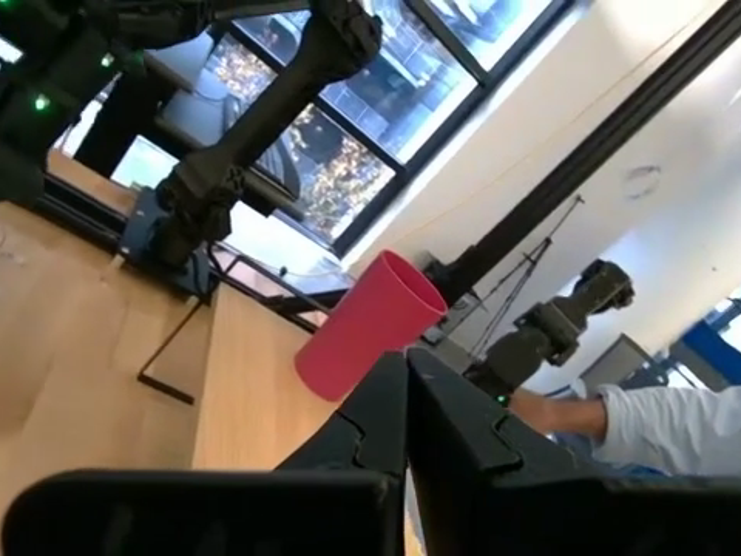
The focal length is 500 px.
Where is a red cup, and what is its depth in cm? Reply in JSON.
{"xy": [391, 306], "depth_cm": 40.5}
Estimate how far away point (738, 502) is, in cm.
3.4
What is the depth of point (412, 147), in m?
3.27
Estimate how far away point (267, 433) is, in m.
0.37
